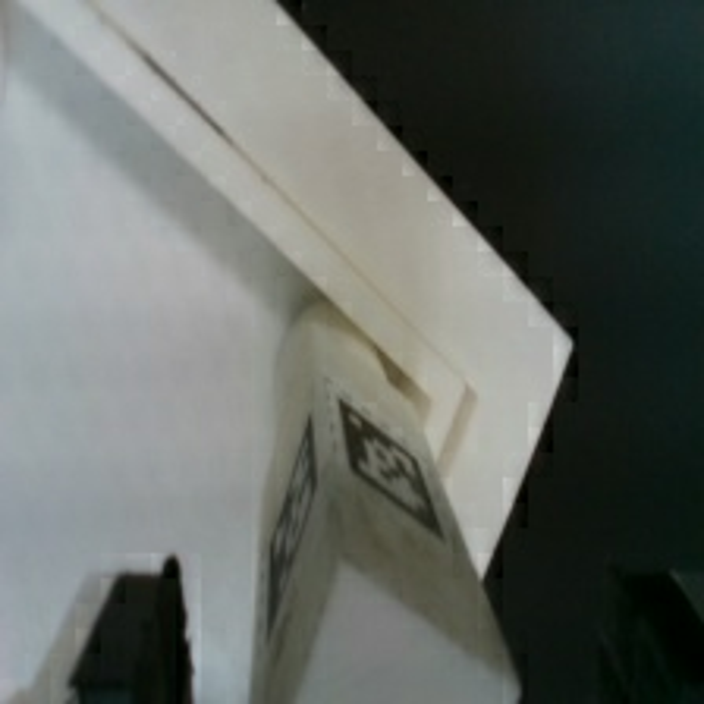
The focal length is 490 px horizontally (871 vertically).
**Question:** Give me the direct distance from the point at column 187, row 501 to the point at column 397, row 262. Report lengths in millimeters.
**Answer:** approximately 80 mm

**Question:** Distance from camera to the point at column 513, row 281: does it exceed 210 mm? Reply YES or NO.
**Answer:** NO

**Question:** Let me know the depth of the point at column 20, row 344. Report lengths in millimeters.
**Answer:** approximately 138 mm

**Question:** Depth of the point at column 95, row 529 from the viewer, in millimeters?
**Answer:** approximately 151 mm

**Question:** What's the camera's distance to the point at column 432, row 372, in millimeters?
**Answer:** approximately 131 mm

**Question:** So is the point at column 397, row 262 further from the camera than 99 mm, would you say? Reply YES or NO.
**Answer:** YES

